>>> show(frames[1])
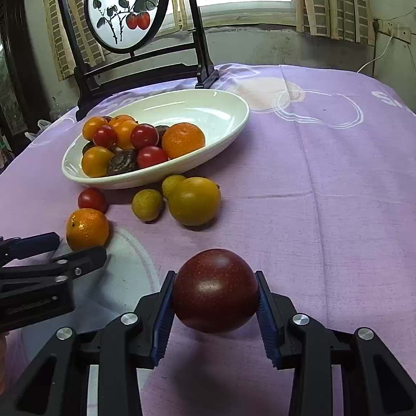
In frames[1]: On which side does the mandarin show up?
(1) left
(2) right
(1) left
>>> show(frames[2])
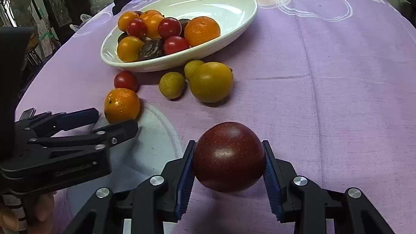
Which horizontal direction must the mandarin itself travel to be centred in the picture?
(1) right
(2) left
(1) right
